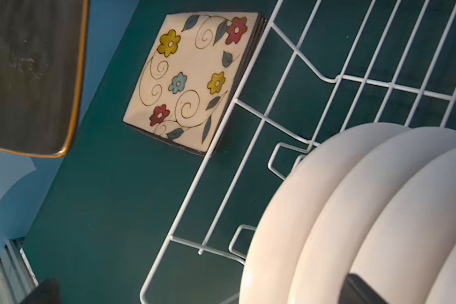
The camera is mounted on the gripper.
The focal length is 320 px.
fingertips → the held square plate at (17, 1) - 227 mm
